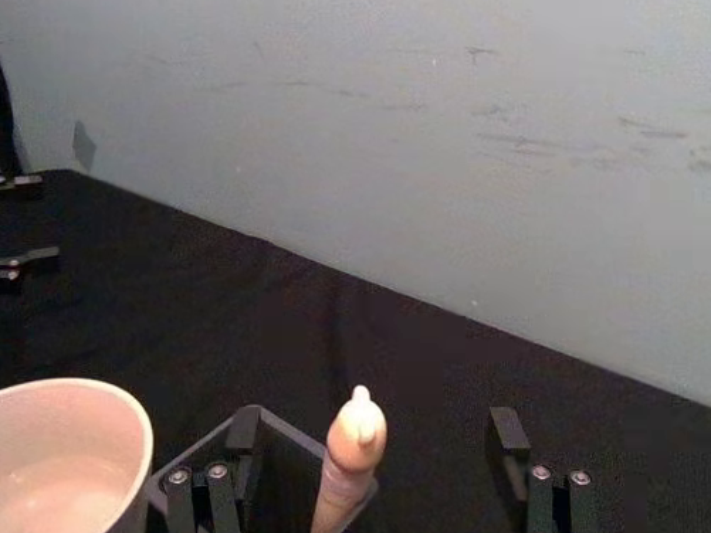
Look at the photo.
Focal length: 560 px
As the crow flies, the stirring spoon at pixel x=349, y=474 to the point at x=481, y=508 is 8in.
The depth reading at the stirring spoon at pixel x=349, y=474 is 6in.
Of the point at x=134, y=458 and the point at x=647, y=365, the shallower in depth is the point at x=134, y=458.
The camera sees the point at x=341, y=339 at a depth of 18in.
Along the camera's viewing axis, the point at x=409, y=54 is 17in out.
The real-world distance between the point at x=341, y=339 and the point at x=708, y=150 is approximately 11in.
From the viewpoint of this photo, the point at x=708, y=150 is 13in away.
